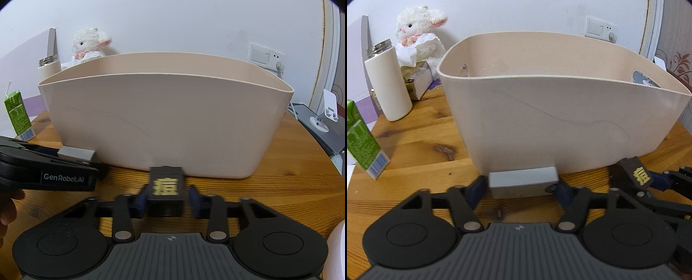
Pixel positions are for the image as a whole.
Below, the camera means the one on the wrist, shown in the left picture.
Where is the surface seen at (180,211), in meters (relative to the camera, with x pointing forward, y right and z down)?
(0.127, 0.006, 0.050)

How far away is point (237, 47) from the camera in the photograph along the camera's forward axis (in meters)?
0.47

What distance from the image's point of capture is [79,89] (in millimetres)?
120

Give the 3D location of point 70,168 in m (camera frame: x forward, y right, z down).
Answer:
(0.102, -0.076, 0.013)

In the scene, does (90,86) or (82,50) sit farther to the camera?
(82,50)

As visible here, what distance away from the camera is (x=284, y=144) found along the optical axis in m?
0.25

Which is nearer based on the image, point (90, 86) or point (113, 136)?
point (90, 86)

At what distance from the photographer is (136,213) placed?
0.09 m

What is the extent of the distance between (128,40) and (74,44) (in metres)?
0.20

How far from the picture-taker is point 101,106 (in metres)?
0.13

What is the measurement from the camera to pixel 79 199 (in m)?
0.16

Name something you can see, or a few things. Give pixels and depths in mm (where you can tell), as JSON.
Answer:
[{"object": "phone stand", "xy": [327, 112]}, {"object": "gold character", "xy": [166, 193], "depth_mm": 122}]

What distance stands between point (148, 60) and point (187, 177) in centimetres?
23.8

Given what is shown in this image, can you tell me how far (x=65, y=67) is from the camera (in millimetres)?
355

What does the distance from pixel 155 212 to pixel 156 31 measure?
1.907ft

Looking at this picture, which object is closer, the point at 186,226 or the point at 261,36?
the point at 186,226

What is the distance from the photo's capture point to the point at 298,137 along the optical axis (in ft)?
0.90

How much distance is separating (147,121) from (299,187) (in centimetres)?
22.1
